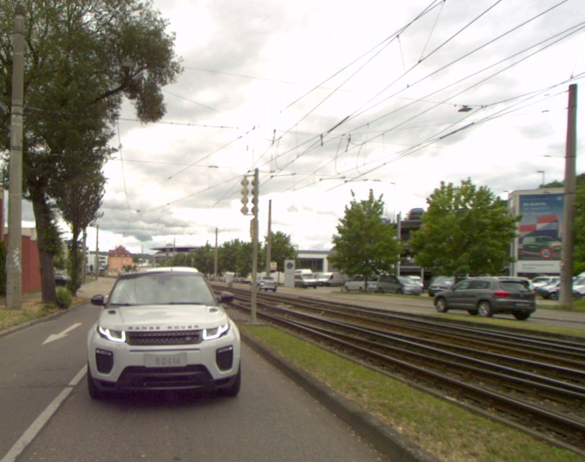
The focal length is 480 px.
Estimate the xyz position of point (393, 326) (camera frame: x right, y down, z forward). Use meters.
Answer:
(2.83, 2.98, 15.82)

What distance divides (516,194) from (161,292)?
61177mm

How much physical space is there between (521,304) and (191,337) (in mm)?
17730

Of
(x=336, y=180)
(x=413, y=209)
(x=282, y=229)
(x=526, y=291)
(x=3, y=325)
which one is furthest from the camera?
(x=282, y=229)

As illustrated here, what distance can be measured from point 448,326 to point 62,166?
15.5m

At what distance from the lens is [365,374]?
26.3 ft

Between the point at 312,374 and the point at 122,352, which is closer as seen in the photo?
the point at 122,352

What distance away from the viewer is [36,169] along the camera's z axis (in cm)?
1803

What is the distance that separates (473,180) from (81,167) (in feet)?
91.4

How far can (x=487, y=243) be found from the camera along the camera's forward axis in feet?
122

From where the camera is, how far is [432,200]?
38981 millimetres

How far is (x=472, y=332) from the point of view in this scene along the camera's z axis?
619 inches

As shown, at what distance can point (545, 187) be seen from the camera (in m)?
61.3

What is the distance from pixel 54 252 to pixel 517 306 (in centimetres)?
1820

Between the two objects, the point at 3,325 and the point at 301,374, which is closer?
the point at 301,374

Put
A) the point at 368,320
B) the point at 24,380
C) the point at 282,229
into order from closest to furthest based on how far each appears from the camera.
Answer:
the point at 24,380
the point at 368,320
the point at 282,229

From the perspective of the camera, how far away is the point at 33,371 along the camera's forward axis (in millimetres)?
7448

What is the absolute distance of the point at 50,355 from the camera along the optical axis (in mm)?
9118

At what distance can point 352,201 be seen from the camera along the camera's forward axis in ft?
162

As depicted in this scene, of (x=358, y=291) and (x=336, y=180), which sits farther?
(x=358, y=291)

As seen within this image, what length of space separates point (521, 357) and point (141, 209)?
5196 centimetres

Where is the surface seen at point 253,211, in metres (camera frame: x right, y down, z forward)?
(-1.27, -0.56, 14.54)

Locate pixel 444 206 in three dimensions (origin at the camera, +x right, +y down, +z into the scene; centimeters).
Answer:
(955, -146, 3674)
